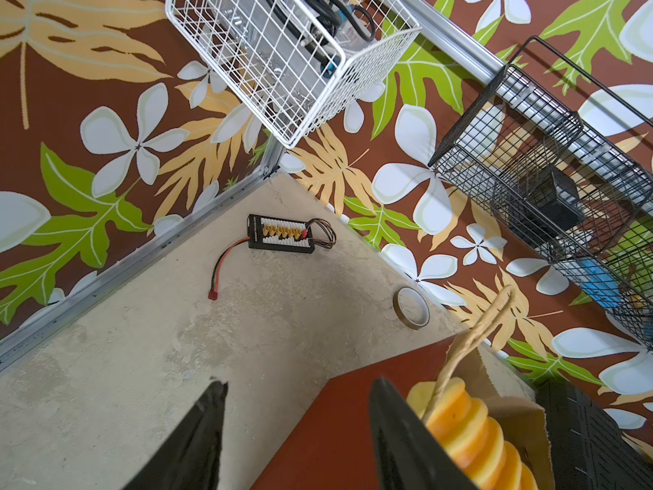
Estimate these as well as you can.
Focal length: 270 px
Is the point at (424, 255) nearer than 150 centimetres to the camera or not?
yep
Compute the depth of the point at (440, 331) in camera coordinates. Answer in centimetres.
around 64.7 centimetres
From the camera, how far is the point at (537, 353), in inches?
around 27.0 inches
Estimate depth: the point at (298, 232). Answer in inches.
around 22.7 inches
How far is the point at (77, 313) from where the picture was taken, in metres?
around 0.349 metres
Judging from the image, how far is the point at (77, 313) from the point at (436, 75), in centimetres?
around 64.9 centimetres
